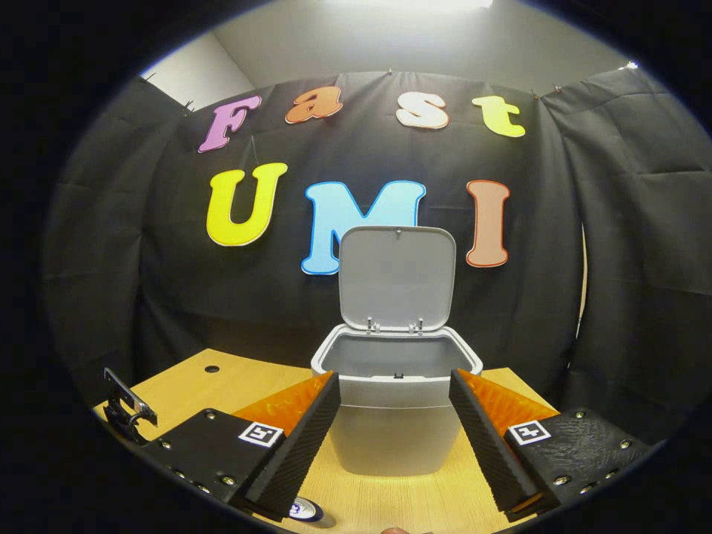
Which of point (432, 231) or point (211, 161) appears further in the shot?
point (211, 161)

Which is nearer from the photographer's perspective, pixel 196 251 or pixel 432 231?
pixel 432 231

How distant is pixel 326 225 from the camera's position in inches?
25.89

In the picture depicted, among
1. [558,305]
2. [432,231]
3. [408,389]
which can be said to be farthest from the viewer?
[558,305]

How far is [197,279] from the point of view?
0.713m

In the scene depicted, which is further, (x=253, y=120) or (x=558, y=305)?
(x=253, y=120)

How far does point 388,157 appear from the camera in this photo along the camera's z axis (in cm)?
65.3

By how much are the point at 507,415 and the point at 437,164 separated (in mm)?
737

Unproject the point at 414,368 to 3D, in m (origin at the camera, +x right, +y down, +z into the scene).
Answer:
(0.107, 0.222, 0.405)

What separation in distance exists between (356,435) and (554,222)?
0.867m

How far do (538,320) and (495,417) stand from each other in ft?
2.571

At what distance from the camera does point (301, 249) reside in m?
0.681

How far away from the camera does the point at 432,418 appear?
20.4 cm

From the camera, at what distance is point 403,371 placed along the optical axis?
16.12 inches

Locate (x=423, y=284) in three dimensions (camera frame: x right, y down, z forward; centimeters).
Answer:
(11.2, 3.3, 38.5)

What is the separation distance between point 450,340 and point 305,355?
51.2 centimetres

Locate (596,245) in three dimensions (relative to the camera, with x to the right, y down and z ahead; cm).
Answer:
(72.5, -8.9, 43.9)

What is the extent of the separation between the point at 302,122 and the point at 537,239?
3.078 feet

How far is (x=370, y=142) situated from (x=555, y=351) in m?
1.034

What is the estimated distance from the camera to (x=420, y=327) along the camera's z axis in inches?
15.73

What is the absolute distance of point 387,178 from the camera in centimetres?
65.0

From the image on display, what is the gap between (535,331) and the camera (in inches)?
24.23

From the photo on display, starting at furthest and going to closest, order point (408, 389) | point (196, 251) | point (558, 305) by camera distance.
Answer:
1. point (196, 251)
2. point (558, 305)
3. point (408, 389)
